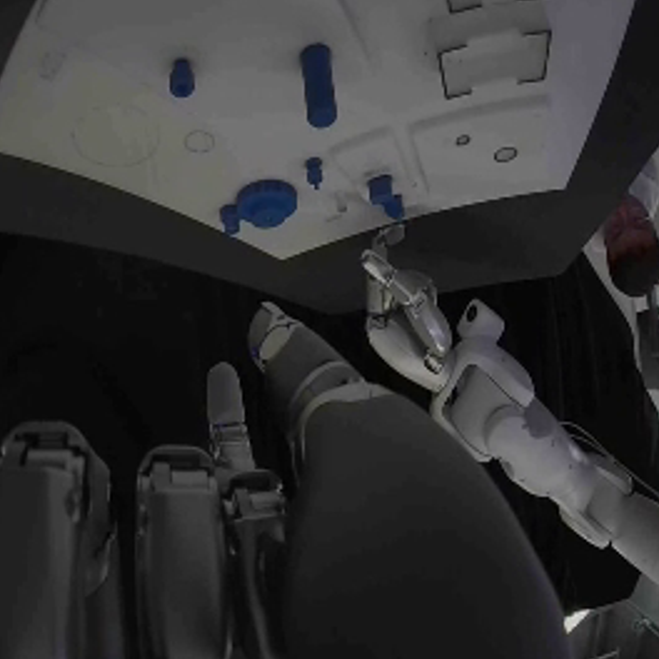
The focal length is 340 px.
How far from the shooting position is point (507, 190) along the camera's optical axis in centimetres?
36.4

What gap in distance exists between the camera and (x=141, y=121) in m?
0.199

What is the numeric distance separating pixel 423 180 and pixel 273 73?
203 millimetres

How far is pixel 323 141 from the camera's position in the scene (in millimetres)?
270

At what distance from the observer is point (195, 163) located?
26.3 cm

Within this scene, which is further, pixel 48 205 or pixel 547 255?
pixel 547 255

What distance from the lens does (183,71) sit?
15.5cm

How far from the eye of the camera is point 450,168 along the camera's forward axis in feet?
1.052

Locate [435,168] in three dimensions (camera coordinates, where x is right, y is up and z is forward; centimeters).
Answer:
(10.4, 13.1, 32.0)

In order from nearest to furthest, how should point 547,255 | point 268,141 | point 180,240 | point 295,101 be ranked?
point 295,101
point 268,141
point 180,240
point 547,255

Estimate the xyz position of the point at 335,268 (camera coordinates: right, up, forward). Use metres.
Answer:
(0.012, 0.087, 0.599)

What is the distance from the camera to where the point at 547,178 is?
1.081 ft

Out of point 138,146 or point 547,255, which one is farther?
point 547,255

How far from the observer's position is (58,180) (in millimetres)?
217

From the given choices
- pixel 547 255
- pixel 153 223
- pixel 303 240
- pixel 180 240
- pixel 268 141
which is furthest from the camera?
pixel 547 255

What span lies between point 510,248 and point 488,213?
0.166 m

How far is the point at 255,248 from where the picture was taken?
0.463 meters

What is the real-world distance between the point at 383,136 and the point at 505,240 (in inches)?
14.03

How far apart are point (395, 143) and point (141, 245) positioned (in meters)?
0.296

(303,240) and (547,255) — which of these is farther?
(547,255)

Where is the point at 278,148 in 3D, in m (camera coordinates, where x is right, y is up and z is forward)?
(-0.040, 0.122, 0.271)

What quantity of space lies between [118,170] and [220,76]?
0.405 ft

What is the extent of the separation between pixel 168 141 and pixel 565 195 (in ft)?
1.449
